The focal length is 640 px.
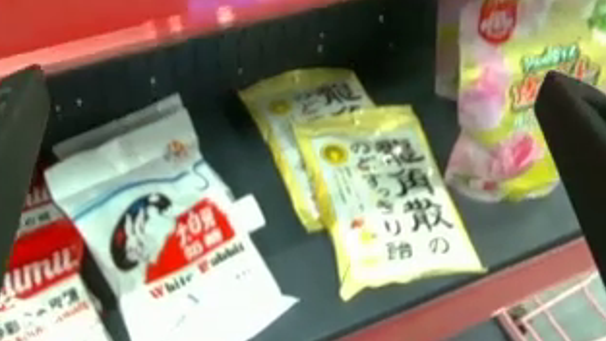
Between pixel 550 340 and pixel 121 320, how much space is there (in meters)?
0.762

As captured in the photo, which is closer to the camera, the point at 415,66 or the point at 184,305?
the point at 184,305

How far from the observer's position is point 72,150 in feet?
1.975

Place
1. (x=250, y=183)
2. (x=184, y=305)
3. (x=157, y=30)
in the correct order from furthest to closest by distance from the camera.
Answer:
1. (x=250, y=183)
2. (x=184, y=305)
3. (x=157, y=30)

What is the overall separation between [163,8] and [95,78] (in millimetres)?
437

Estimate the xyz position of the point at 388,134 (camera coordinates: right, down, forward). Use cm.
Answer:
(8.6, -3.7, 65.5)

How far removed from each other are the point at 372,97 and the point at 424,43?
0.112 m

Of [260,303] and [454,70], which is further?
[454,70]

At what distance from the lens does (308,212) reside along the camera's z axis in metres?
0.609

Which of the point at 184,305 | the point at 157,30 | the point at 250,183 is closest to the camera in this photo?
the point at 157,30

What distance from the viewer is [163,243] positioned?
0.536 metres

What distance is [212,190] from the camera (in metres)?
0.566

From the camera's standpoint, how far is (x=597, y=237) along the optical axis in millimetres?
114

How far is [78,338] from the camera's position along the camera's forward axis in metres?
0.493

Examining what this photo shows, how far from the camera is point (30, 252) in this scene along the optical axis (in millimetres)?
517

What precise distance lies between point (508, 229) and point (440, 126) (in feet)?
0.421

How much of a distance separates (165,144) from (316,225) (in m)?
0.160

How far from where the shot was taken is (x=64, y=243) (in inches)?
20.60

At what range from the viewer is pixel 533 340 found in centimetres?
103.3

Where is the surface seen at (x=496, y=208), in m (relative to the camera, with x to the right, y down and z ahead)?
(0.188, 0.036, 0.643)

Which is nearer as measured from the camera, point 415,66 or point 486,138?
point 486,138

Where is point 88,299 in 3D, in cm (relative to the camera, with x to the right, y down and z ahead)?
(-17.0, 10.2, 49.8)

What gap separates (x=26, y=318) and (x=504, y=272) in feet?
1.366
